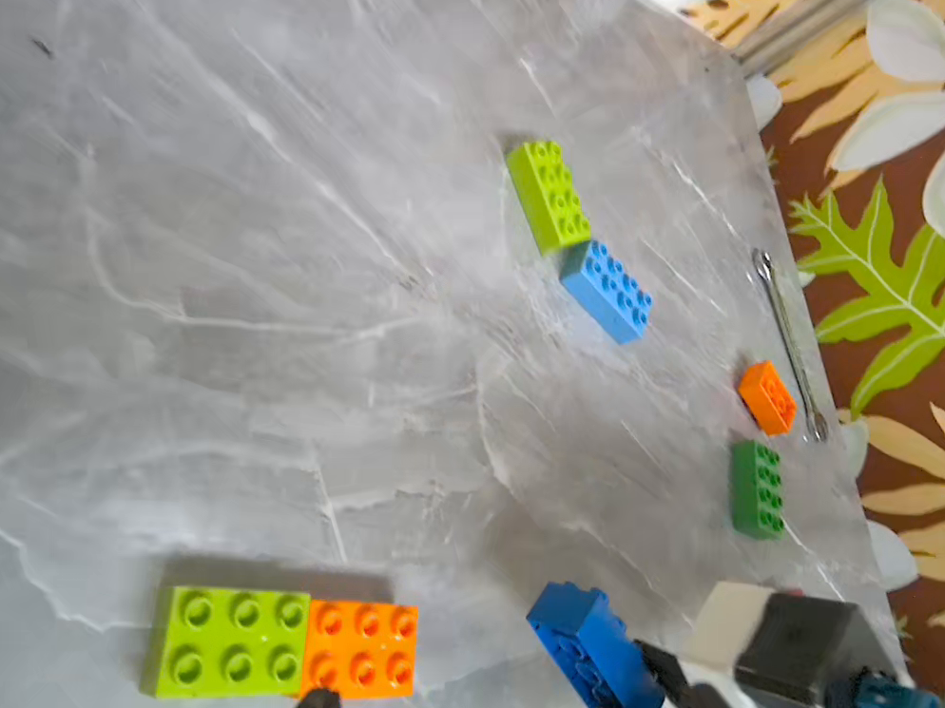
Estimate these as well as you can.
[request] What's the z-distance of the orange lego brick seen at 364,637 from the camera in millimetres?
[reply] 248 millimetres
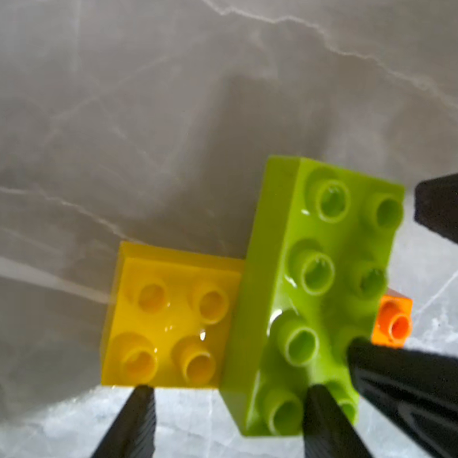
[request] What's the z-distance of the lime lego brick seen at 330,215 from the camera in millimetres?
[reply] 90 millimetres
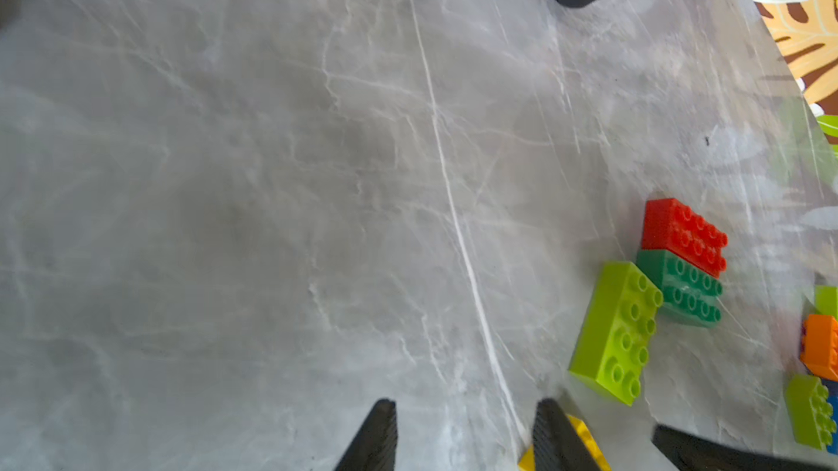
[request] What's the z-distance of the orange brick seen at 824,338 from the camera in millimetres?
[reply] 372 millimetres
